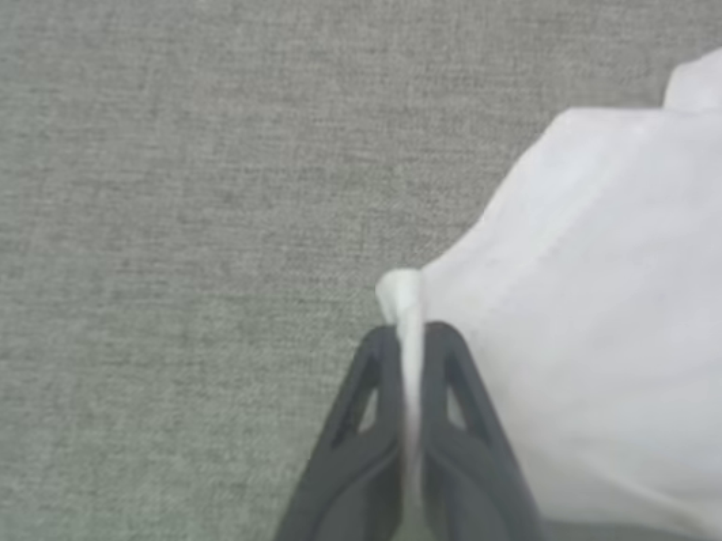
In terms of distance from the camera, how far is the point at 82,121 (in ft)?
0.518

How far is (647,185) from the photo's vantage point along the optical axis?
121 millimetres

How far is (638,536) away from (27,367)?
0.392 feet

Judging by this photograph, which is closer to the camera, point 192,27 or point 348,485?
point 348,485

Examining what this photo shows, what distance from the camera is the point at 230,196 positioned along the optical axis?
0.146m

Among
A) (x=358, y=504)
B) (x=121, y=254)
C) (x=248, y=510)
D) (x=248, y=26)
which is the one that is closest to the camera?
(x=358, y=504)

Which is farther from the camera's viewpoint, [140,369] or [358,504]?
[140,369]

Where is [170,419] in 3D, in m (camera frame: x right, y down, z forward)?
(-0.036, 0.028, 0.129)

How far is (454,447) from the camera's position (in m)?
0.077

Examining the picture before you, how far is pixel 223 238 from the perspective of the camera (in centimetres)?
14.2

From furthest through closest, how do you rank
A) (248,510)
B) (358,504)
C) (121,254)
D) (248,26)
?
1. (248,26)
2. (121,254)
3. (248,510)
4. (358,504)

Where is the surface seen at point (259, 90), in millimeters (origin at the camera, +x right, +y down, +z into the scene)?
(-23, -41, 156)

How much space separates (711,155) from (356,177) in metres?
0.071

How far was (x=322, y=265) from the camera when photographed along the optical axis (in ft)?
0.449

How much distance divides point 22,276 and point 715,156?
14.0 cm

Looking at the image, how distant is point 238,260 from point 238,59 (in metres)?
0.051

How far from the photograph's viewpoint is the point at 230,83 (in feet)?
0.516

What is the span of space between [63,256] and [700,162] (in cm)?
12.9

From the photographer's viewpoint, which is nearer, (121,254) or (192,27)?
(121,254)

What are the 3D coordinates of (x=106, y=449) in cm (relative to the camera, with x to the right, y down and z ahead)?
(-4.7, 3.3, 12.9)

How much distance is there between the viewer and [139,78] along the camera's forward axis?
0.530 ft

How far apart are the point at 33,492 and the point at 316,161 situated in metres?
0.084

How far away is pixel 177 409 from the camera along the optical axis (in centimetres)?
13.0
